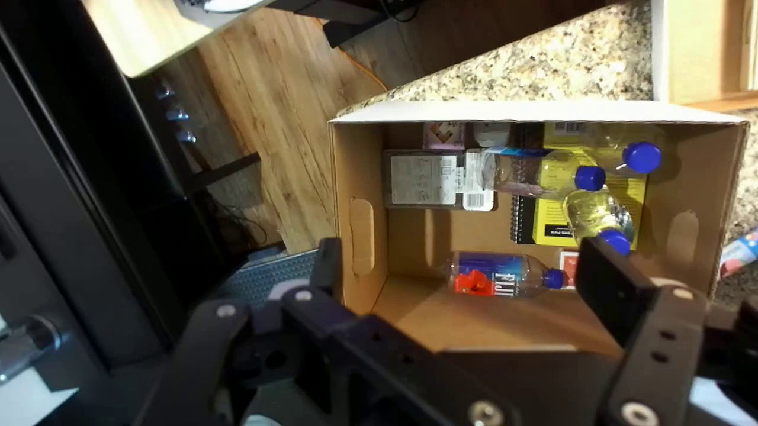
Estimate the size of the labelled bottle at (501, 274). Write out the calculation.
Real span ≈ 17.4 cm
Edges: (450, 271), (563, 278)
Span in pixels = √((563 - 450)² + (278 - 271)²) = 113 px
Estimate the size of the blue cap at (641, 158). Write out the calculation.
Real span ≈ 3.1 cm
Edges: (641, 141), (641, 173)
Span in pixels = 173 - 141 = 32 px
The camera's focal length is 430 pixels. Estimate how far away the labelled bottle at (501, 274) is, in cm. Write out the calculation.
Depth = focal length × real span / span in pixels = 430 × 17.4 / 113 = 66.2 cm
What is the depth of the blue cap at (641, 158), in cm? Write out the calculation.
Depth = focal length × real span / span in pixels = 430 × 3.1 / 32 = 41.7 cm
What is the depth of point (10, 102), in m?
0.853
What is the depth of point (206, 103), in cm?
171.0
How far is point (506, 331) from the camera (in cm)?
60.7
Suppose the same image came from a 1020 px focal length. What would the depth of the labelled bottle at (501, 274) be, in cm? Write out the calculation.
Depth = focal length × real span / span in pixels = 1020 × 17.4 / 113 = 157.1 cm
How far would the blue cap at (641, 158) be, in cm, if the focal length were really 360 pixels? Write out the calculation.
Depth = focal length × real span / span in pixels = 360 × 3.1 / 32 = 34.9 cm
